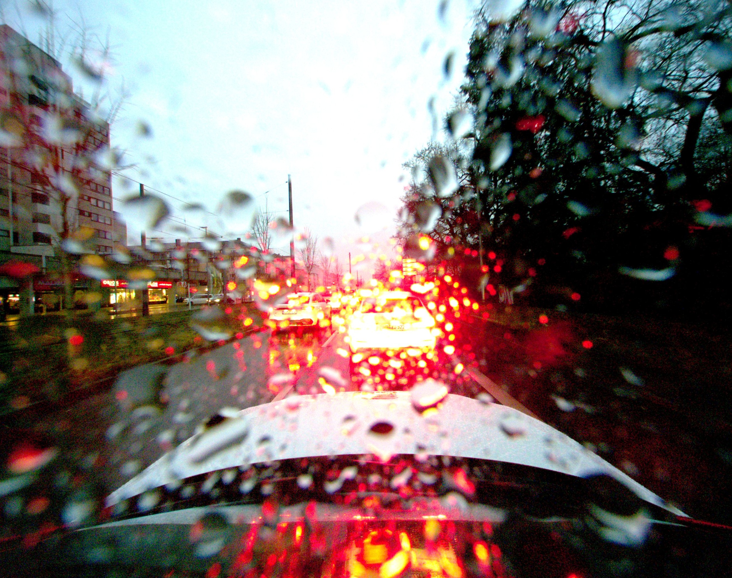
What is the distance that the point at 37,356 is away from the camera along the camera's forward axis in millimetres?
6473

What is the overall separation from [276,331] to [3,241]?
54.1 meters

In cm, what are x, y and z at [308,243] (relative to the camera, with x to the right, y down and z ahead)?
(-583, -407, 2546)

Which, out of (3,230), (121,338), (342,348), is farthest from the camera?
(3,230)

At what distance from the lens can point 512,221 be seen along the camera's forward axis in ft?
30.7

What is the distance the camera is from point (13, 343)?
28.9 ft

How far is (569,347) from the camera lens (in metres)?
6.26

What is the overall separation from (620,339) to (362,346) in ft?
15.8

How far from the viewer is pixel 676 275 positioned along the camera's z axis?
5.13m

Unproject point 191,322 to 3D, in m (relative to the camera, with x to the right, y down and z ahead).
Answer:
(-8.90, 1.73, 13.57)

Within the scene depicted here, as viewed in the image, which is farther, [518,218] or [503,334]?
[518,218]

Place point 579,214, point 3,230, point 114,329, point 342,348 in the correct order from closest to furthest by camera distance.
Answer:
point 342,348 → point 579,214 → point 114,329 → point 3,230

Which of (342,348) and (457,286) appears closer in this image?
(342,348)

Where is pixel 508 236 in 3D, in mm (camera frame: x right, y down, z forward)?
(4674, -1706, 9297)

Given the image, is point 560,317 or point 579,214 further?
point 579,214

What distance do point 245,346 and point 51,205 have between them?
4.69 m

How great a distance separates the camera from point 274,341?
31.9 feet

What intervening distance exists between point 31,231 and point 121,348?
53.1 metres

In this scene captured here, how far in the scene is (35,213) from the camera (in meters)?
38.8

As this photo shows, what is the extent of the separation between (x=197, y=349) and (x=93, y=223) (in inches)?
2479

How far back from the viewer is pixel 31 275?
99.7 feet

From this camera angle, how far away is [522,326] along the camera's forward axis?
8548 millimetres

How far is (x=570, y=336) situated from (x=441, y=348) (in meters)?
3.56
